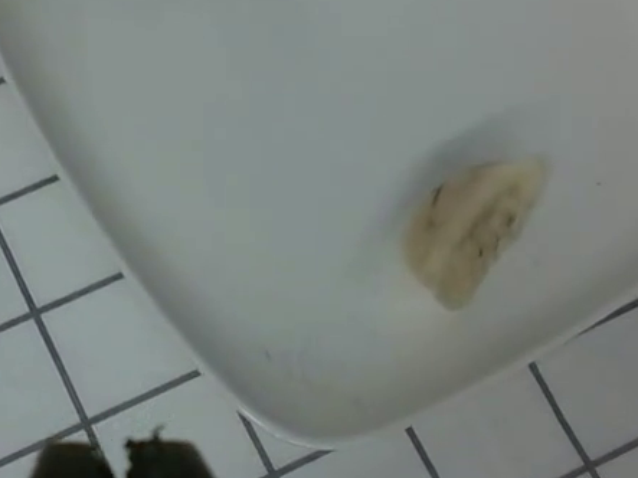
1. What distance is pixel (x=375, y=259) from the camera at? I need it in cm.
44.1
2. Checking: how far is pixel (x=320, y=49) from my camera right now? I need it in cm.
45.7
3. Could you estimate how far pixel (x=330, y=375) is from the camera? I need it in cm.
42.5
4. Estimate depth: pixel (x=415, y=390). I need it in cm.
42.8
